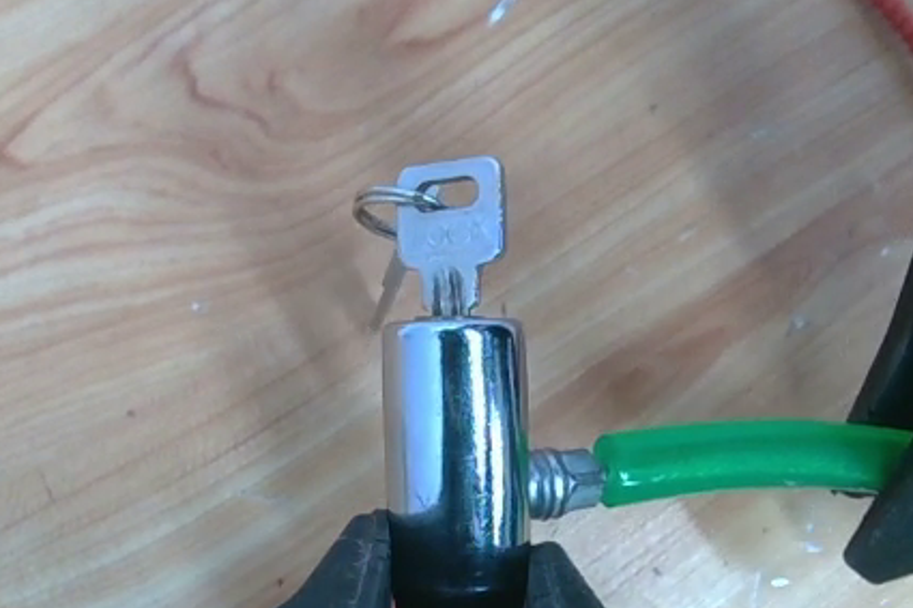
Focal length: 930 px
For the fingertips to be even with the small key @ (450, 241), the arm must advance three centimetres.
